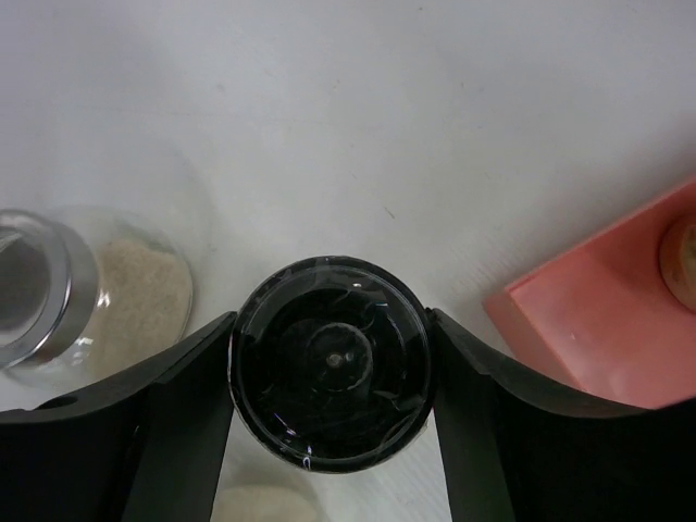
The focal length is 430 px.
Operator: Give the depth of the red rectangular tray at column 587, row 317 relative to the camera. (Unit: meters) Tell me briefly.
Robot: 0.248 meters.
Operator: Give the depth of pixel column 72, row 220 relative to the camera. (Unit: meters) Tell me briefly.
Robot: 0.297 meters.
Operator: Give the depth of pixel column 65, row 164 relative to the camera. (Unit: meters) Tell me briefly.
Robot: 0.305 meters.
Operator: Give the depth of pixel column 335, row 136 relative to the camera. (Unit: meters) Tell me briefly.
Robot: 0.285 meters.
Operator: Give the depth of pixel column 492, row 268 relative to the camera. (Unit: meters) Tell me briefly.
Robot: 0.260 meters.
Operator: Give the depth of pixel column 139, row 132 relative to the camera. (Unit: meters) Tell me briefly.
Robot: 0.302 meters.
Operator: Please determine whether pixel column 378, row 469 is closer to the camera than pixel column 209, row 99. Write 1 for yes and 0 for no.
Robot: 1
